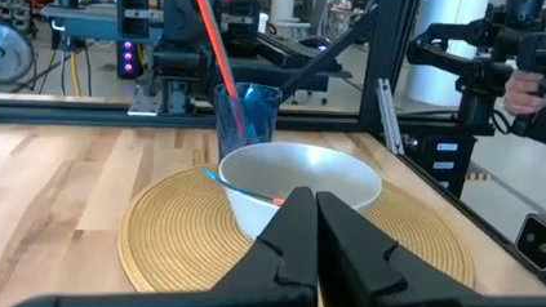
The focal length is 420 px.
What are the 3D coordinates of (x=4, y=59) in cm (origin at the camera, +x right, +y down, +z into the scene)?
(-201.5, -70.4, 312.1)

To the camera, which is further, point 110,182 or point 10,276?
point 110,182

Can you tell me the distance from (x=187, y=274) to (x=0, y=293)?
154 millimetres

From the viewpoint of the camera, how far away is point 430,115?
0.94 m

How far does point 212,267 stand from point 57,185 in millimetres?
251

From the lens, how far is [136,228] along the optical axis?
0.45 metres

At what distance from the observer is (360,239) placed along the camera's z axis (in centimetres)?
7.8

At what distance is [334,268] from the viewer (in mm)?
83

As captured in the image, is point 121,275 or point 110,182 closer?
point 121,275

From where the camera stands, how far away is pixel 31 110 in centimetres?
70.2

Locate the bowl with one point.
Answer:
[297, 178]

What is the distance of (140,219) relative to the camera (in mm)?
460

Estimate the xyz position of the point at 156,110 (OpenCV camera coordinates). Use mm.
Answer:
(-201, -76, 726)

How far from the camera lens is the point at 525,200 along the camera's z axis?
2.27 m

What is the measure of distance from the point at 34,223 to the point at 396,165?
0.52 m

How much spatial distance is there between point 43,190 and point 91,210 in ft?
0.26

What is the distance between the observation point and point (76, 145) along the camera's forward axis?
62.5 centimetres

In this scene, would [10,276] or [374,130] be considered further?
[374,130]
